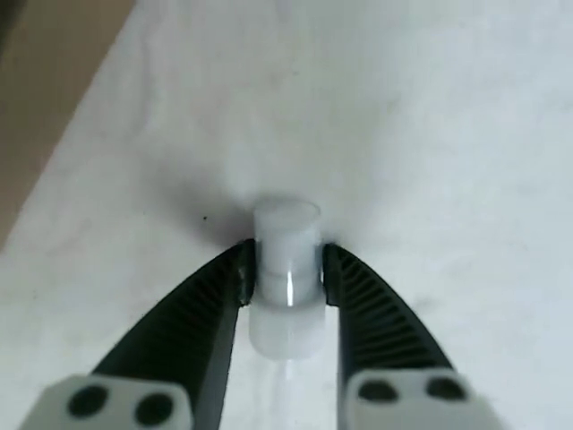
1. distance the surface at (470, 315) and the surface at (283, 396)
87 millimetres.
2. what depth is the surface at (160, 273) at
152 millimetres.
3. In this picture, how far from the camera is the surface at (69, 399)?
75 millimetres.
4. Could you check if the surface at (478, 325) is closer to the camera than 400 millimetres? Answer yes or no.
Yes.
5. how far the surface at (160, 273) from the surface at (478, 325)
126 millimetres.
6. What is the distance between the camera and the surface at (500, 365)?
172 millimetres.
7. dist the surface at (69, 399) to the surface at (80, 330)?
102 millimetres.
